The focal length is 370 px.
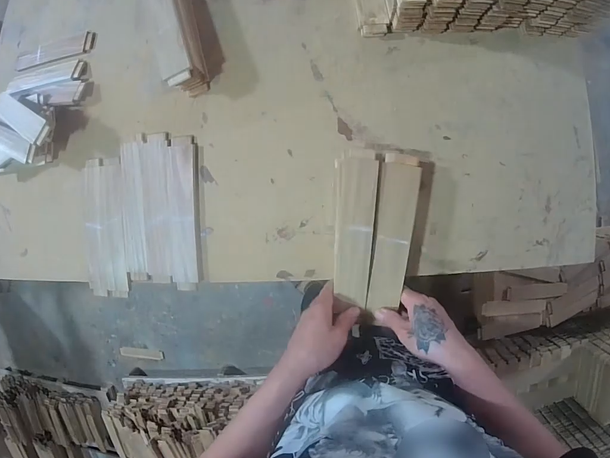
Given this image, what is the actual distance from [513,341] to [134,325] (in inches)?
63.62

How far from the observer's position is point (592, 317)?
1.158 meters

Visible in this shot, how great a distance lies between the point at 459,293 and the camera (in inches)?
51.04

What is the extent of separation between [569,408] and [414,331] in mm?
1334

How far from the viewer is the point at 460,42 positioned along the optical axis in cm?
49.2

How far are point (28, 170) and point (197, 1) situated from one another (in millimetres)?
469

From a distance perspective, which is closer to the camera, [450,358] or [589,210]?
[450,358]

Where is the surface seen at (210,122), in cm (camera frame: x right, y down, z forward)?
(-15.0, -16.7, 54.7)

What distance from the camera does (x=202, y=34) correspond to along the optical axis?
51.8cm

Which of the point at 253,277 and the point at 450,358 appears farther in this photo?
the point at 253,277

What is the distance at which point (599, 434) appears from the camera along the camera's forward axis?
874 millimetres

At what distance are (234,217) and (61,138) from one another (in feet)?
1.286

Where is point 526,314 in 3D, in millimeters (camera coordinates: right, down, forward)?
(714, 274, 1005)

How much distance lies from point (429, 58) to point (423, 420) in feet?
1.634

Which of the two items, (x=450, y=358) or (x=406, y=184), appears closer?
(x=450, y=358)

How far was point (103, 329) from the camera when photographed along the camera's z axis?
155.2 cm

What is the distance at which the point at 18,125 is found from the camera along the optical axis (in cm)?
49.2

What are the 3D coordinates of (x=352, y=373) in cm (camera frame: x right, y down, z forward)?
(6.6, 20.2, 48.3)

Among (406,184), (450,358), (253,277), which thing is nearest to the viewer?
(450,358)

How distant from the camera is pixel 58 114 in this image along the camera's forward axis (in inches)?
22.36

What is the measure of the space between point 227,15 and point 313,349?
52.6 cm

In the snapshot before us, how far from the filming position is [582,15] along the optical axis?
14.52 inches

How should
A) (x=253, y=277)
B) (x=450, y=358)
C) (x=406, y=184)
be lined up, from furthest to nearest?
(x=253, y=277)
(x=406, y=184)
(x=450, y=358)
